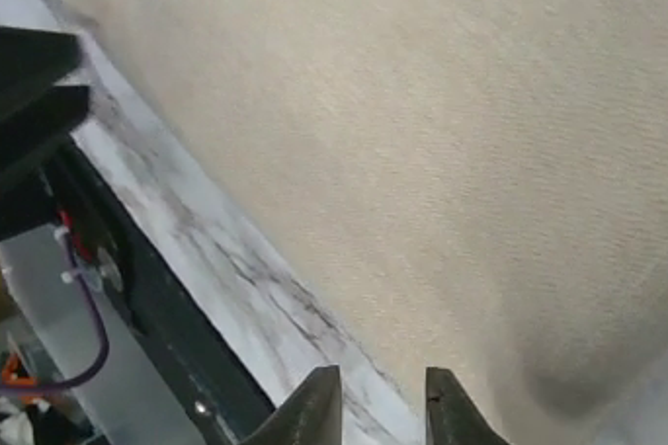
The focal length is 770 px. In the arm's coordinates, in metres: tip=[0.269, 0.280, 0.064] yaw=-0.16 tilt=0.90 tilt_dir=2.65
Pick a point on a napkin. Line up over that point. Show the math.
Napkin: pixel (526, 84)
Spot straight below the gripper: (515, 308)
Gap right in the picture: about -0.002 m
Gap up in the picture: about 0.049 m
Picture right, in the arm's axes = (cos(yaw), sin(yaw)) = (cos(-0.16), sin(-0.16)) = (0.987, -0.159)
Picture up, in the arm's axes = (-sin(yaw), cos(yaw)) = (0.159, 0.987)
Move = gap right * picture right + gap up * picture up = -0.002 * (0.987, -0.159) + 0.049 * (0.159, 0.987) = (0.006, 0.049) m
Target = tip + move = (0.269, 0.280) + (0.006, 0.049) = (0.275, 0.329) m
Distance to move = sqrt(0.006^2 + 0.049^2) = 0.049 m
Lined up before the move (within 0.02 m)? 0.049 >= 0.02, so no
